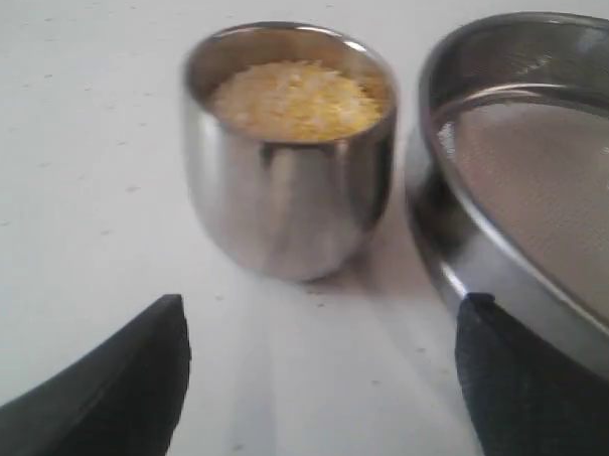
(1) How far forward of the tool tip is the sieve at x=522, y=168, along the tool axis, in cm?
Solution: 12.8 centimetres.
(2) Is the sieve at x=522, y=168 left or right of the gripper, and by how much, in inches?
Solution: Right 3.8 inches.
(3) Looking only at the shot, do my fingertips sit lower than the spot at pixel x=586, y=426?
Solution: No.
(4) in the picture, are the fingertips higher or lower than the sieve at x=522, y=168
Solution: Lower.
